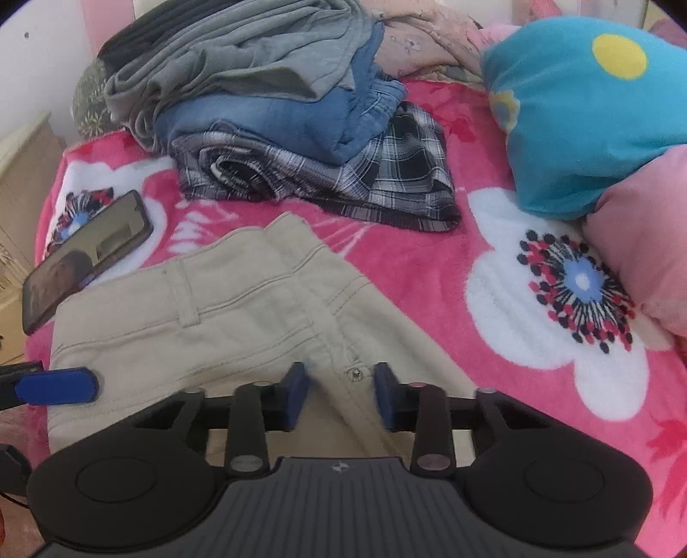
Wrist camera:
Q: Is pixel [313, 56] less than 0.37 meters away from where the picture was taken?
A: Yes
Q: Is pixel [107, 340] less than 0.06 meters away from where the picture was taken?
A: No
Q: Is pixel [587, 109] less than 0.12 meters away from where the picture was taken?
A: No
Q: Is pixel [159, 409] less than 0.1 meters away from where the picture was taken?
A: Yes
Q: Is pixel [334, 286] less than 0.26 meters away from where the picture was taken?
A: Yes
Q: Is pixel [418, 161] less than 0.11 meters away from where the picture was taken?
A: No
